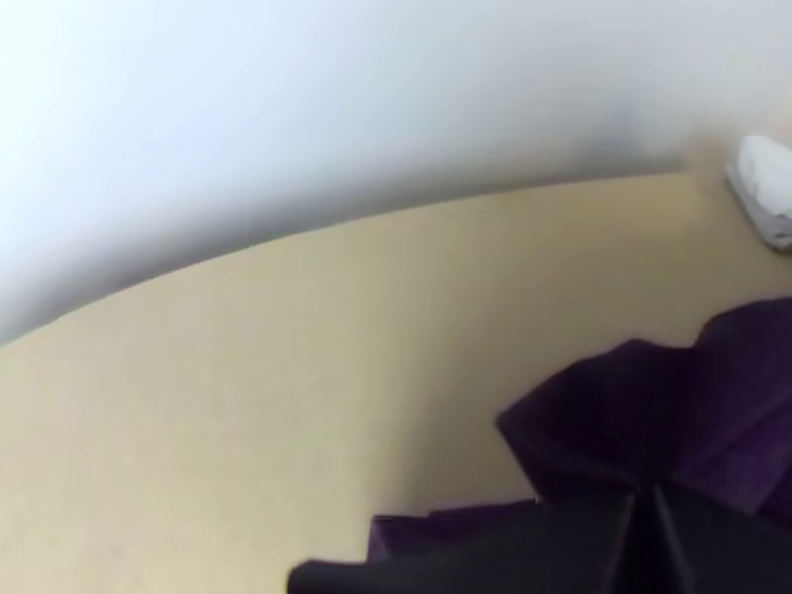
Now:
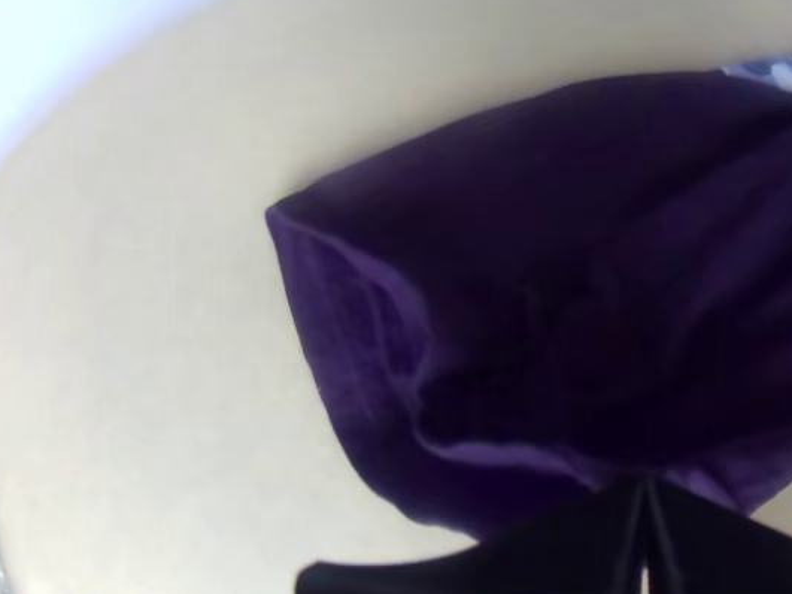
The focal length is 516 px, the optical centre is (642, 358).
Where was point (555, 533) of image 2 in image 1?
on the gripper
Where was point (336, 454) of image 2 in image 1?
out of view
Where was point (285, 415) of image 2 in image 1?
out of view
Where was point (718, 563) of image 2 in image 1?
on the gripper
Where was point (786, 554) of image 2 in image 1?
on the gripper
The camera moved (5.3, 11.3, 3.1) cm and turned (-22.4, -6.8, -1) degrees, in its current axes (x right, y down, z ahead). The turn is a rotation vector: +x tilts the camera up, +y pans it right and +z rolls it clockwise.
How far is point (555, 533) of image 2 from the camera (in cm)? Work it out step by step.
Match in image 1: it moves with the camera, so can't triangulate
Depth ≈ 6.8 cm
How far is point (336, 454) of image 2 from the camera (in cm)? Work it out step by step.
Match in image 1: out of view, so can't triangulate
Depth ≈ 18.5 cm
